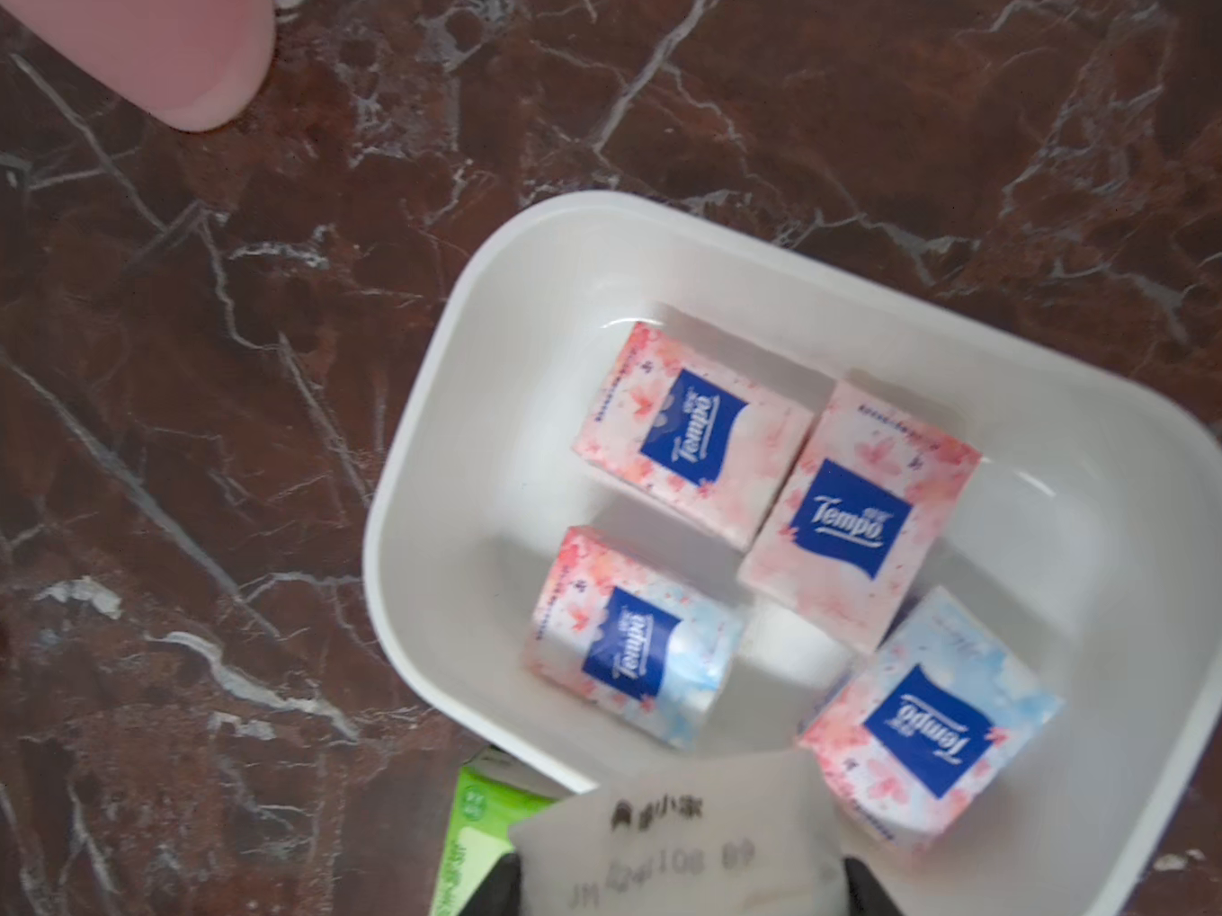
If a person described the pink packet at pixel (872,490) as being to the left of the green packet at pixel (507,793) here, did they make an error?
yes

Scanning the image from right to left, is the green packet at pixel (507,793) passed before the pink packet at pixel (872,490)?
no

